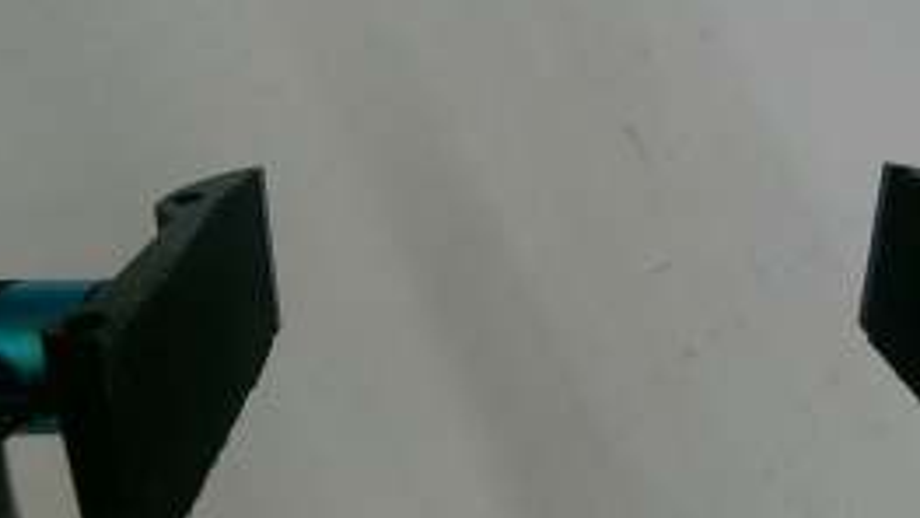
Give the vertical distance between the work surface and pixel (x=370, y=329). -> around 0 millimetres
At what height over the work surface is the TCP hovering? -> around 126 millimetres
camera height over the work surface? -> around 237 millimetres
